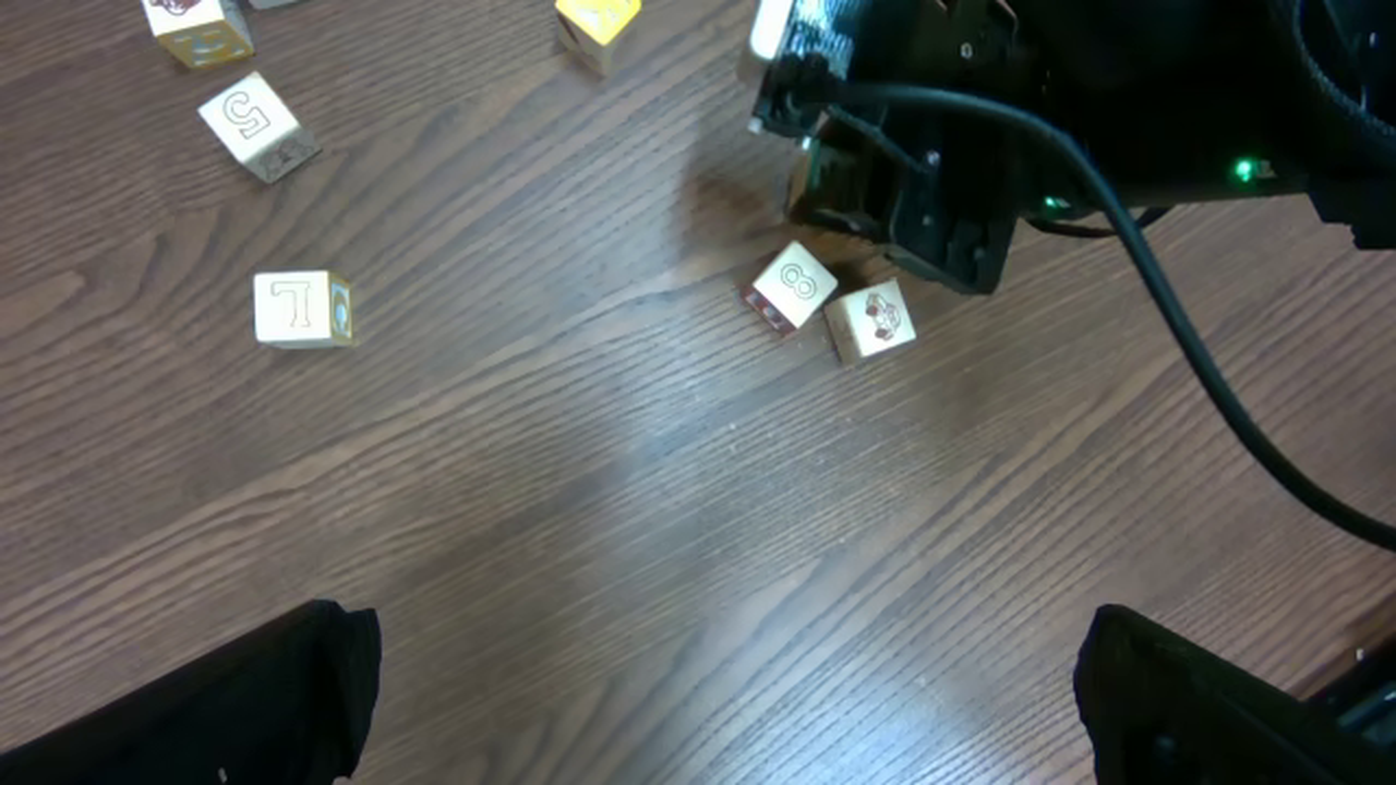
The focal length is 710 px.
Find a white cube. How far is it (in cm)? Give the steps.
Pixel: (869, 319)
Edges: (834, 334), (906, 309)
Size in pixels = √((906 - 834)² + (334 - 309)²) = 76 px
Actual size ≈ 3.6 cm
Depth = focal length · actual size / size in pixels = 710 · 3.6 / 76 = 33.6 cm
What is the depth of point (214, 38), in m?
0.312
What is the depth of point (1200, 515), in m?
0.385
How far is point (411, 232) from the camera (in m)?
0.339
